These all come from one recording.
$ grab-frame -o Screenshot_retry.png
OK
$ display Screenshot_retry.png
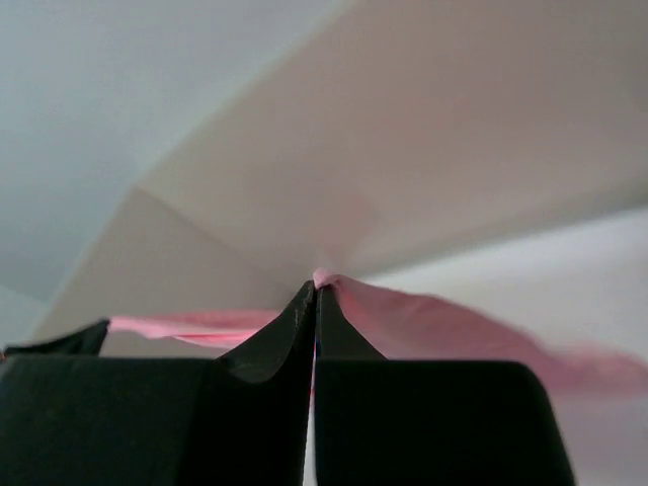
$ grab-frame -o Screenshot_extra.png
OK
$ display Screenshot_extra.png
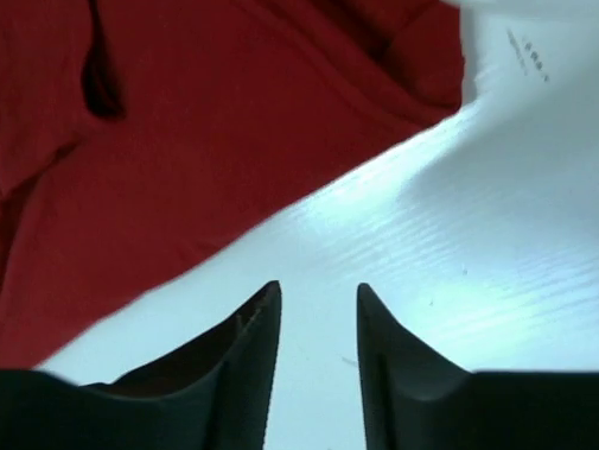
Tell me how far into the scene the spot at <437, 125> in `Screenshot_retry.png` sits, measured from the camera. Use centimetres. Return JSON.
{"result_cm": 62.8}
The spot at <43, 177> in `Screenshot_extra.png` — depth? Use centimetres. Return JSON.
{"result_cm": 29.0}
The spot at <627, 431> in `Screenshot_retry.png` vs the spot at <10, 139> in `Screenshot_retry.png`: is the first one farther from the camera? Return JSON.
{"result": false}
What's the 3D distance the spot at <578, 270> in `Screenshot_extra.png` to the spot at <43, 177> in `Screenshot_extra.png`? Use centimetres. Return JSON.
{"result_cm": 29.0}
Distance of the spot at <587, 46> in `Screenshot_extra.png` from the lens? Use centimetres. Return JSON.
{"result_cm": 13.8}
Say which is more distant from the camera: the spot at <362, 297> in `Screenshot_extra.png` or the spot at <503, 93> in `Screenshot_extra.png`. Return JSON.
{"result": "spot at <503, 93> in `Screenshot_extra.png`"}
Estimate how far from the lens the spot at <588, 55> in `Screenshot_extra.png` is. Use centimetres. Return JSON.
{"result_cm": 13.9}
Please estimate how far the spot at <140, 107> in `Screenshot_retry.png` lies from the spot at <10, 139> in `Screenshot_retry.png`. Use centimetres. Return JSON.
{"result_cm": 36.9}
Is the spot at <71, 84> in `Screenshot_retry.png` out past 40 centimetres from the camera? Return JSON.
{"result": true}
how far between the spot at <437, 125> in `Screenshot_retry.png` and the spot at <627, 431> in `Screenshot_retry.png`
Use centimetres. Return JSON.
{"result_cm": 49.1}
